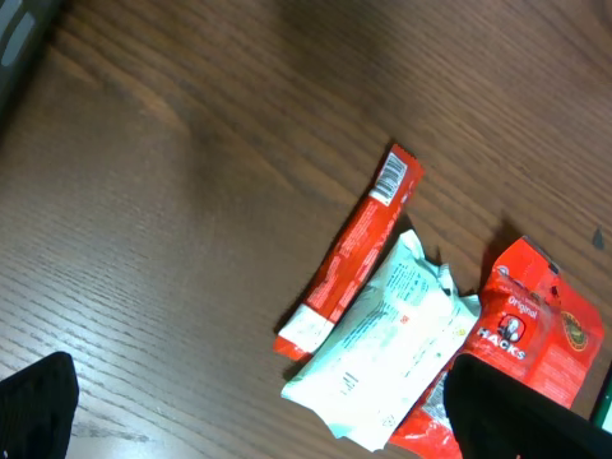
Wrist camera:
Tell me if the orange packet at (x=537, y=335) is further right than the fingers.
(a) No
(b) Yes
b

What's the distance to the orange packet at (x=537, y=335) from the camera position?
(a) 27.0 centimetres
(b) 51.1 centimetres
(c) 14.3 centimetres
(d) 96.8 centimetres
a

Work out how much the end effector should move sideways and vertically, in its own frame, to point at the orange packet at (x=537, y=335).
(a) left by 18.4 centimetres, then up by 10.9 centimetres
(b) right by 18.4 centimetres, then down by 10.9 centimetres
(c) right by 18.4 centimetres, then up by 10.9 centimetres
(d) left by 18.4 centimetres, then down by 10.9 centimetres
b

